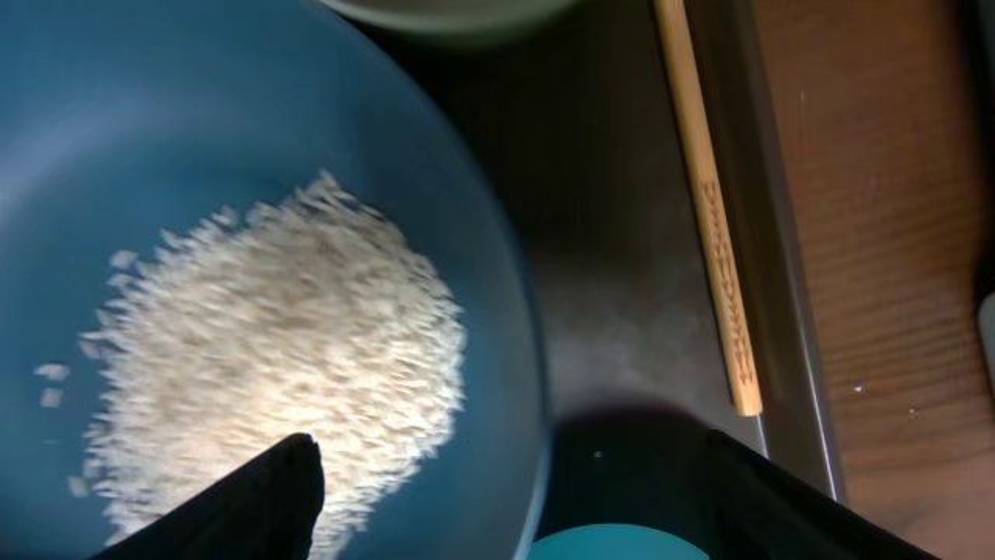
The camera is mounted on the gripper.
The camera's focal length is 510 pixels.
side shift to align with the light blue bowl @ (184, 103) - Left by 3 inches.
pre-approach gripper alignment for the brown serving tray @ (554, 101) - Right by 1 inch, up by 2 inches.
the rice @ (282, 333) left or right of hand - Left.
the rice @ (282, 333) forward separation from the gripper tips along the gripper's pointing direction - 2 inches.
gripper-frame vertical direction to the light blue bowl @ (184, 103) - Move up.
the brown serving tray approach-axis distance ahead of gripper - 3 inches.
